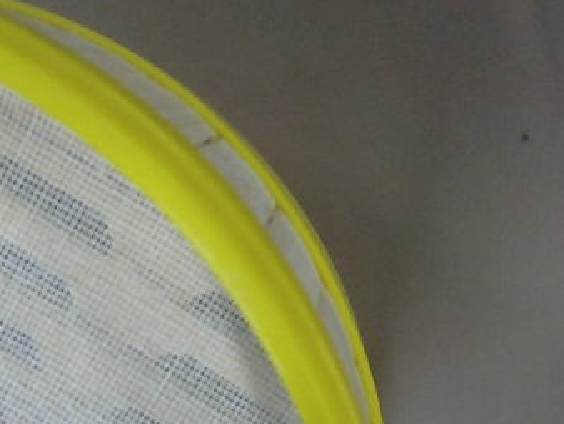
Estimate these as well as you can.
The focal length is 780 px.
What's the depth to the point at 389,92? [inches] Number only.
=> 9.9
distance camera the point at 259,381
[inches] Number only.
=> 5.8
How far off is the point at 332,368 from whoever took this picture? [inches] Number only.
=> 4.7
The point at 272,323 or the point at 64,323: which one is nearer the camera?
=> point at 272,323
